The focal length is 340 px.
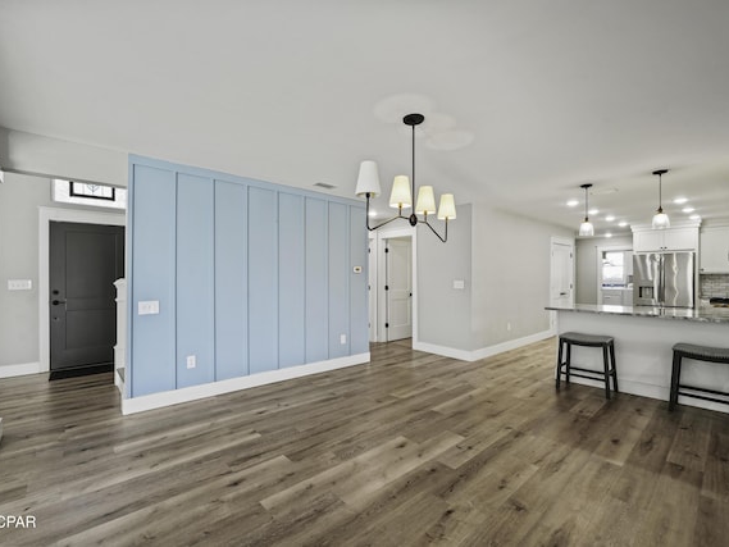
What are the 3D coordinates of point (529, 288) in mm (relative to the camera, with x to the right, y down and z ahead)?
(3144, 295, 6680)

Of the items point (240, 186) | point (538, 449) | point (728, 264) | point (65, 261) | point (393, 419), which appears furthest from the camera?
point (728, 264)

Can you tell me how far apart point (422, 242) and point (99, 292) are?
5.09 metres

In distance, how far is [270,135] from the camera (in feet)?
9.41

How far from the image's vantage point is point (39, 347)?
449cm

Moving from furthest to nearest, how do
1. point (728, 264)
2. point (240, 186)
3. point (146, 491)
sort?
point (728, 264), point (240, 186), point (146, 491)

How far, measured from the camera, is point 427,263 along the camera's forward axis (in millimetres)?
5997

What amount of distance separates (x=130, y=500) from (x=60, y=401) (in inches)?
93.6

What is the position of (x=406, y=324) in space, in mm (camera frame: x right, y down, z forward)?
(882, 1089, 7327)

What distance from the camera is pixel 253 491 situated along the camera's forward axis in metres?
2.08

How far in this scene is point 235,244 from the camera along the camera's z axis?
3.90 m

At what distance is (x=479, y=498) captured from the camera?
2.05 metres

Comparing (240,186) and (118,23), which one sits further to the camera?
(240,186)

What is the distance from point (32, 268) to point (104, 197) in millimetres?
1301

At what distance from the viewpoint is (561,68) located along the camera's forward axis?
2.01 metres

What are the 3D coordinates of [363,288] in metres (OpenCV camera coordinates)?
(-0.03, 0.24, 5.24)

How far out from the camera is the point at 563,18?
1626 millimetres

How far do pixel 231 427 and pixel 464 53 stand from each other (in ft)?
10.6

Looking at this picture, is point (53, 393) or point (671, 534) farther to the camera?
point (53, 393)

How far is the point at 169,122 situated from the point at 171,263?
4.73 feet

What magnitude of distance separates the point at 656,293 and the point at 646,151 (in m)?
5.64

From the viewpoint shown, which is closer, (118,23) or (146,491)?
(118,23)

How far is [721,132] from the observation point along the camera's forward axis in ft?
9.36
